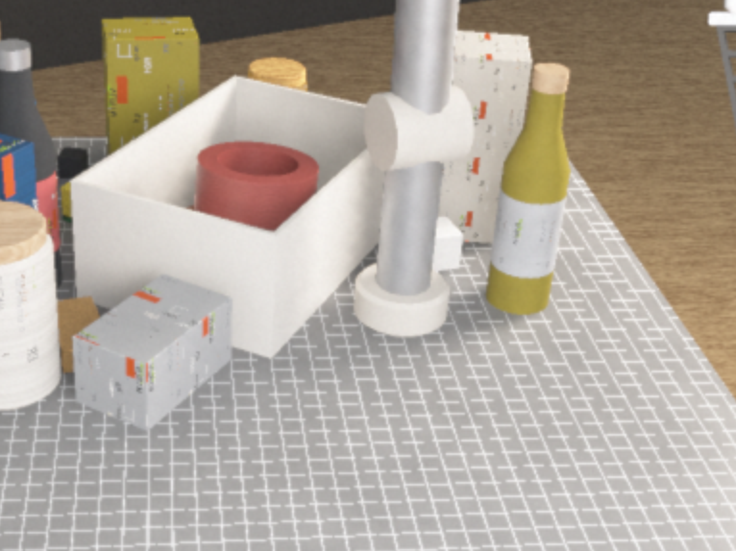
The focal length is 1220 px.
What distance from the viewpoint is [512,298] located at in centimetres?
113.7

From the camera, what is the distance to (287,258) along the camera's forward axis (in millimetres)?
1027

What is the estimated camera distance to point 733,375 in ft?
9.055

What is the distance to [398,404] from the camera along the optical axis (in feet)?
3.304

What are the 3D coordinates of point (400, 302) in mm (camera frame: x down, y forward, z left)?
(24, 1080, -28)

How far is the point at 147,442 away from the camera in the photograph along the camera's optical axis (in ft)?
3.080

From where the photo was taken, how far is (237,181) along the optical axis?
1074mm

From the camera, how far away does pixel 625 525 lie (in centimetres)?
89.8

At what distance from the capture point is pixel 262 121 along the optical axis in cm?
130.3

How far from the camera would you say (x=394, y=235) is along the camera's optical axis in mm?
1064

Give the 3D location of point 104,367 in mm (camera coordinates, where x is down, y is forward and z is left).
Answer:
(72, 942, 205)
